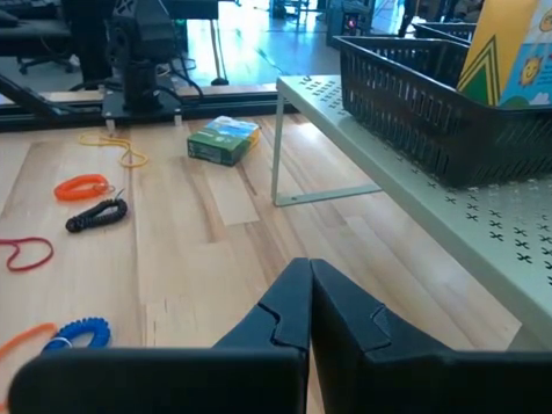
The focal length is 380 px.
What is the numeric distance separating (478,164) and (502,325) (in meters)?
0.205

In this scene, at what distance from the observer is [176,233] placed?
15.95 inches

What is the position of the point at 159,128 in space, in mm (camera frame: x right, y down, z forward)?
(-193, -131, 627)

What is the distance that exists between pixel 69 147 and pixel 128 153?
0.088 metres

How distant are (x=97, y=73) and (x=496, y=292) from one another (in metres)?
1.035

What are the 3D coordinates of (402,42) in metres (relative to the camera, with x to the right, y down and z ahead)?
(0.102, -0.132, 0.300)

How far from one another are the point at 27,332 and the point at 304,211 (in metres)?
0.296

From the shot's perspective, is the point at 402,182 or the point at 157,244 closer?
the point at 402,182

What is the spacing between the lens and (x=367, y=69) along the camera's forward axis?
25.1 centimetres

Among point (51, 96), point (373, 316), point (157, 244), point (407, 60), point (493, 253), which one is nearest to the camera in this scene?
point (373, 316)

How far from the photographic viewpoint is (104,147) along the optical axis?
1.823ft

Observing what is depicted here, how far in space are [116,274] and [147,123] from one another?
35.4cm

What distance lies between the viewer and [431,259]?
15.65 inches

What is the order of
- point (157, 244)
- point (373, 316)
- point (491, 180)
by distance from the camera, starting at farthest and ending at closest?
point (157, 244), point (491, 180), point (373, 316)

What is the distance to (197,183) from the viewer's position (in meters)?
0.490

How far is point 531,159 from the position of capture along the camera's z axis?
0.213 meters

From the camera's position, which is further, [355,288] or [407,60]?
[407,60]

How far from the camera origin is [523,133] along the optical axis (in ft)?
0.637

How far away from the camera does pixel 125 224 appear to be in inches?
16.25

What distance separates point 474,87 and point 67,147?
540 mm

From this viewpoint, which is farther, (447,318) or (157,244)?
(157,244)

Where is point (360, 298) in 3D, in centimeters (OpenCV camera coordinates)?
(1.8, 1.9, 7.8)

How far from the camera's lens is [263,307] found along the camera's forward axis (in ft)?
0.240
